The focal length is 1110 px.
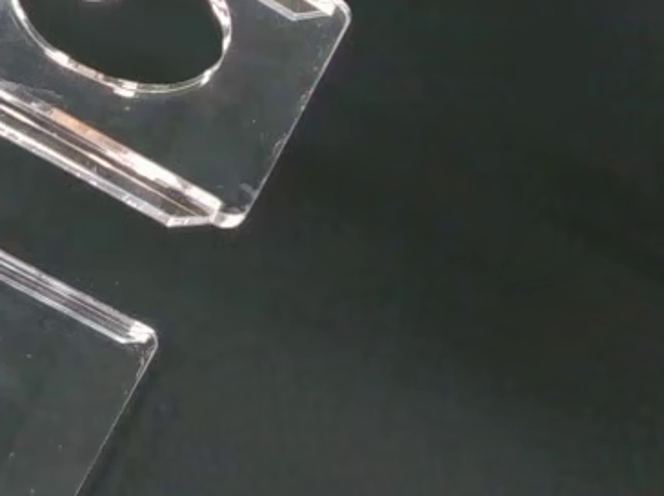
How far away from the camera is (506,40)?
23.18 inches

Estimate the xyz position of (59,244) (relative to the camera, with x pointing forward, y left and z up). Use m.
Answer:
(0.413, 0.100, 0.001)

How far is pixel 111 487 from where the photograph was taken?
37.1 cm

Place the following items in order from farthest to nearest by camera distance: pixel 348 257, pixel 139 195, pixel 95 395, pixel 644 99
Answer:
pixel 644 99
pixel 348 257
pixel 95 395
pixel 139 195

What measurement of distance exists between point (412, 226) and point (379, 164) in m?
0.034

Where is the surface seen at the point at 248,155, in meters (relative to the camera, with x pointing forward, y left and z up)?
(0.224, 0.017, 0.019)

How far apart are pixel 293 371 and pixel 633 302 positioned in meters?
0.183

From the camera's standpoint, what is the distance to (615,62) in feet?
2.026

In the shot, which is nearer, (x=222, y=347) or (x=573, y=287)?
(x=222, y=347)

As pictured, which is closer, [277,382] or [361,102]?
[277,382]

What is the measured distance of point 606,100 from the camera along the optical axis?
0.595 metres

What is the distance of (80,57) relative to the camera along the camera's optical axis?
466mm

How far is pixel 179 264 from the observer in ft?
1.408

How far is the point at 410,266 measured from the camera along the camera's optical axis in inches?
18.71

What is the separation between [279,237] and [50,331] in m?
0.105

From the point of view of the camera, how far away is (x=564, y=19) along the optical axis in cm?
62.1

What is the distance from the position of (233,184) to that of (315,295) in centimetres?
23.1

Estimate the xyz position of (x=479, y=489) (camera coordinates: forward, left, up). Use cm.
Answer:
(42.8, -5.6, -9.3)

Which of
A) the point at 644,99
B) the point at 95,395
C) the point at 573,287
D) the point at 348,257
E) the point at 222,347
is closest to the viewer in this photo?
the point at 95,395

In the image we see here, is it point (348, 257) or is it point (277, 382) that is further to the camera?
point (348, 257)

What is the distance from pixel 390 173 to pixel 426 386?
0.106 m

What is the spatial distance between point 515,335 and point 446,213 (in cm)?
6.4

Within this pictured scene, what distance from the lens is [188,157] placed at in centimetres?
21.9
